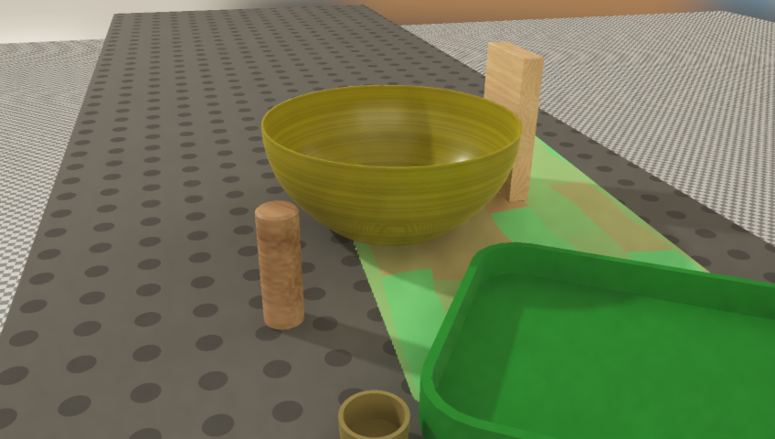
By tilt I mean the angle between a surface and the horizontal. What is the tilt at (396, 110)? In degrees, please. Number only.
77
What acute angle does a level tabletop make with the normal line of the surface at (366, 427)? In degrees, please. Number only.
90
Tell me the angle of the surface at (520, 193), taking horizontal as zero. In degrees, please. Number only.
90
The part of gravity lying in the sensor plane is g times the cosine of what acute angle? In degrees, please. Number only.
27
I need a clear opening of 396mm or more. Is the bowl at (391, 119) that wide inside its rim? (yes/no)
no
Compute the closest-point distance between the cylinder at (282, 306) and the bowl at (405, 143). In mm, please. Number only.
47
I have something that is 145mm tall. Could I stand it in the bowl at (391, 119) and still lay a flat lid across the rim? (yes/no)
no
